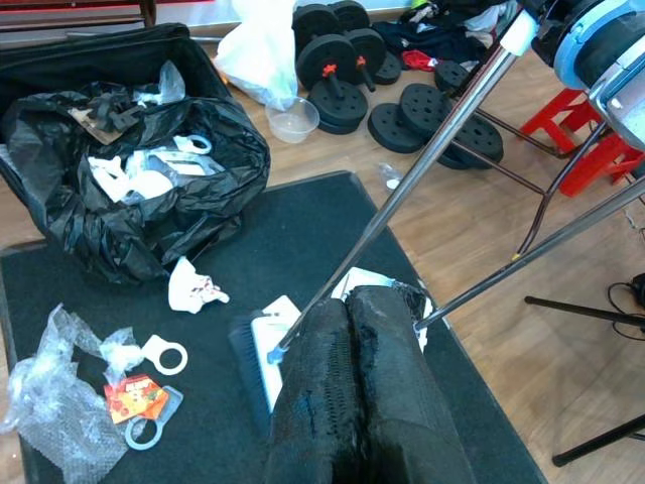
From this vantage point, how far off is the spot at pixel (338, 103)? 123.2 centimetres.
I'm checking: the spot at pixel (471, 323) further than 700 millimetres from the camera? Yes.
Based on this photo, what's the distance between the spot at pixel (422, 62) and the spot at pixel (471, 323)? 102.6 centimetres.
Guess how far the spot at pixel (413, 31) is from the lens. 158.4 centimetres.
